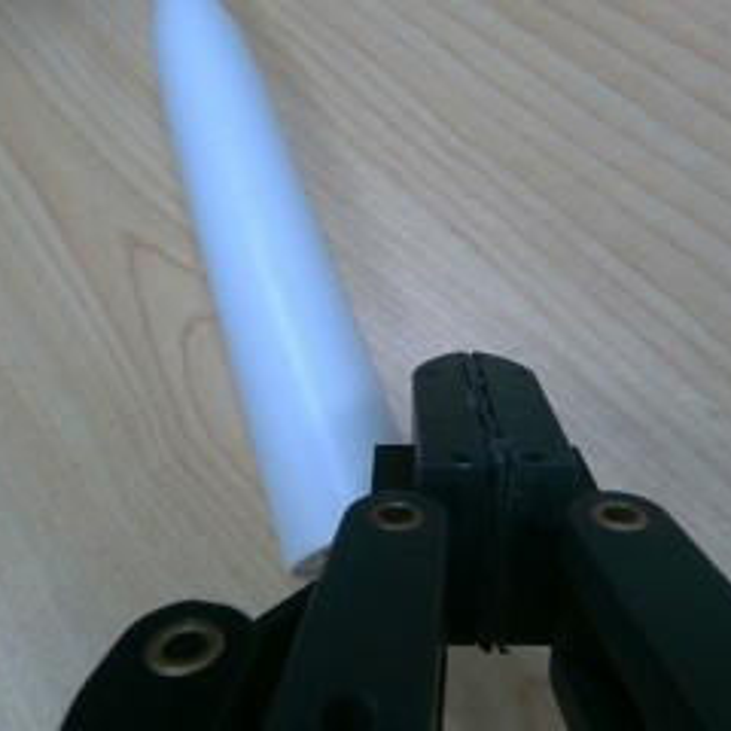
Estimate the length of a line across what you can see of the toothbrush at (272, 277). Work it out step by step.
Real size ≈ 2.5 cm
Endpoints: (215, 293), (329, 262)
Size in the image = sqrt((329 - 215)^2 + (293 - 262)^2) = 118 px
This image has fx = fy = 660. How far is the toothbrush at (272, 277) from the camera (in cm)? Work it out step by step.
Depth = focal length * real size / size in the image = 660 * 2.5 / 118 = 14.0 cm
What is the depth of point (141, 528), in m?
0.128
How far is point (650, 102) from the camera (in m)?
0.154
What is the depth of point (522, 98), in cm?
16.0
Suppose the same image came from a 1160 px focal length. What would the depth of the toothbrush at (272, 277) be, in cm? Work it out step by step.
Depth = focal length * real size / size in the image = 1160 * 2.5 / 118 = 24.6 cm
